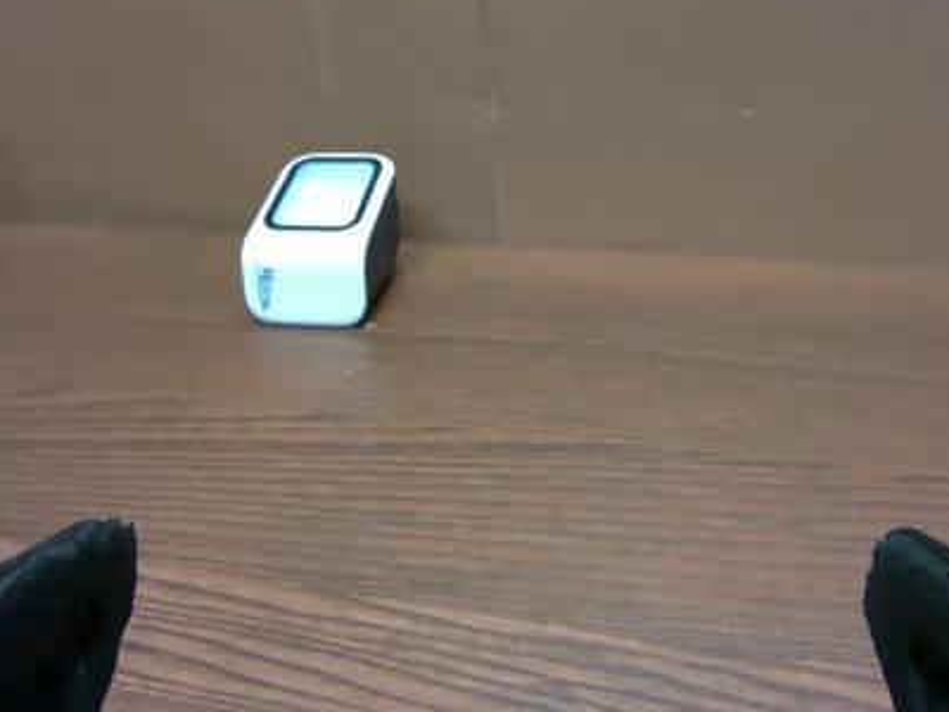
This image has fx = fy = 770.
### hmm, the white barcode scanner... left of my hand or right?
Hmm, left.

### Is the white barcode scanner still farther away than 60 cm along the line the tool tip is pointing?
no

